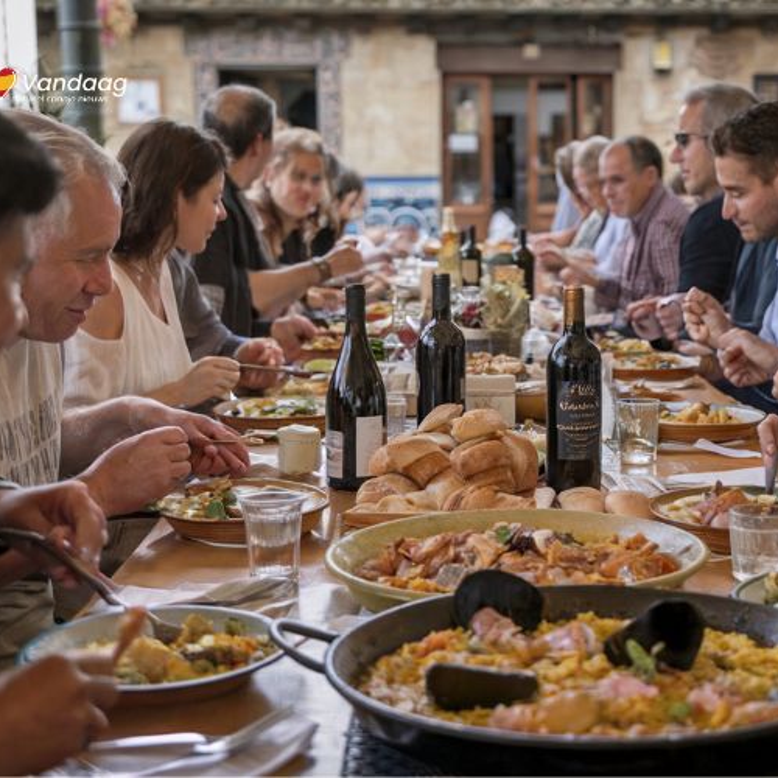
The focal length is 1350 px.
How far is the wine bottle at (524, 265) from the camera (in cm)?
648.4
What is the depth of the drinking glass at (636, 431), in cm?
271.5
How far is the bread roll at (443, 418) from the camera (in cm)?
251.8
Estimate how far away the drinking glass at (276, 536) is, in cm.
188.6
